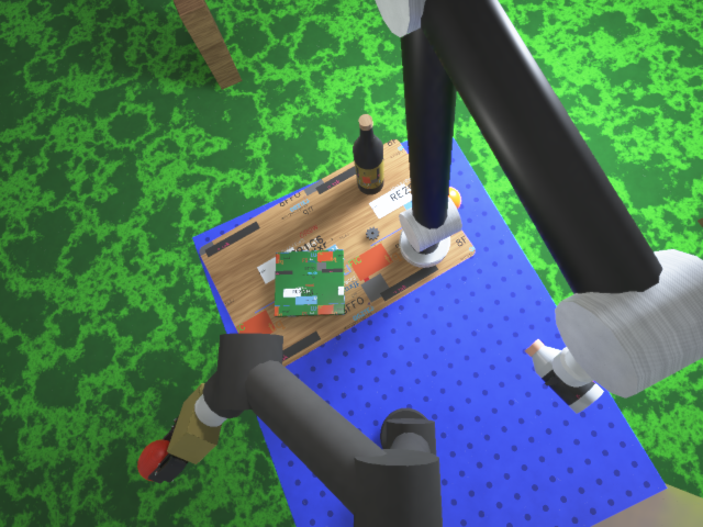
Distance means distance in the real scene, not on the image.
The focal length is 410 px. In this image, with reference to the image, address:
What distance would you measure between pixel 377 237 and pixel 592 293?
0.759m

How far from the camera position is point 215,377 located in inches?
24.23

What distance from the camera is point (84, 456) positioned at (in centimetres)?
186.9

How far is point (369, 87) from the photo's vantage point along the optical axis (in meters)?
2.262

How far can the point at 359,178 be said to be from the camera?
108.7cm

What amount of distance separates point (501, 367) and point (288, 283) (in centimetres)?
58.5

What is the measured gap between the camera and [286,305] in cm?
107.6

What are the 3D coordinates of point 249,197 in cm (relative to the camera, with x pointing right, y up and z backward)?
(-53.5, 35.0, -214.5)

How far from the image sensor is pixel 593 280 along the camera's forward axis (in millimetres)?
378

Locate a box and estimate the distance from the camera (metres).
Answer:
(310,283), 1.086 metres

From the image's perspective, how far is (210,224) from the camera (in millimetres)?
2123

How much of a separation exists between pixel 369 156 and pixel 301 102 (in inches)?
58.57

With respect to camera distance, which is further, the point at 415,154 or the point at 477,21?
the point at 415,154

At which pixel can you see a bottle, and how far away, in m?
[368,158], 0.975 m

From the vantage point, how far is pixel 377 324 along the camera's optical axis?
1.067 m

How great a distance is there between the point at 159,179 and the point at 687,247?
2652mm

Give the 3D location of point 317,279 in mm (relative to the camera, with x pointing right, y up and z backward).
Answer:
(-90, -43, -1088)

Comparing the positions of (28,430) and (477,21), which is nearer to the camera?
(477,21)

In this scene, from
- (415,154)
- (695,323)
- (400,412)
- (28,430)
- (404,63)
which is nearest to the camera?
(695,323)
